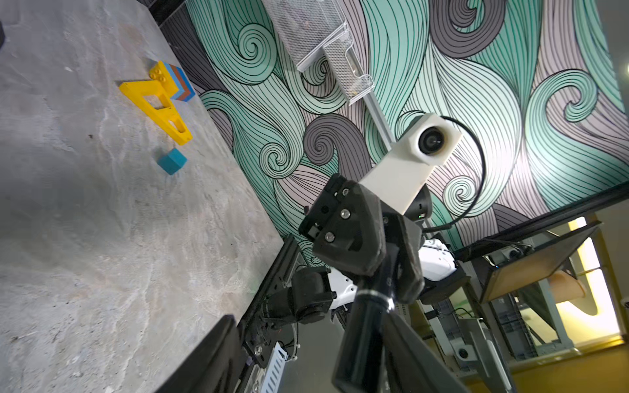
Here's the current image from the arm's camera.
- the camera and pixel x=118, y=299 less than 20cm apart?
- No
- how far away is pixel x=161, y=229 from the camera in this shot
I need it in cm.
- About 34.4cm
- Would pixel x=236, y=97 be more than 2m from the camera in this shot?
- No
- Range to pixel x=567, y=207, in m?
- About 0.599m
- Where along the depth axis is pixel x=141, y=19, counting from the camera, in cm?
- About 53.8cm
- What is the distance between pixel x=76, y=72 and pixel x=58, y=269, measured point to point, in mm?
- About 287mm
